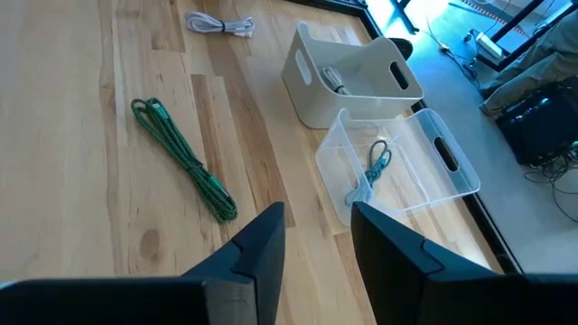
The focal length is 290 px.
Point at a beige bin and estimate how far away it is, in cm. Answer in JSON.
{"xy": [377, 78], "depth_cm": 52.9}
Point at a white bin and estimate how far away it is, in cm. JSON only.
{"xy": [428, 176], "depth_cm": 48.4}
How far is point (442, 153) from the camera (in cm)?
45.3
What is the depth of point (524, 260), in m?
1.846
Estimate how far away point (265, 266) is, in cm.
6.7
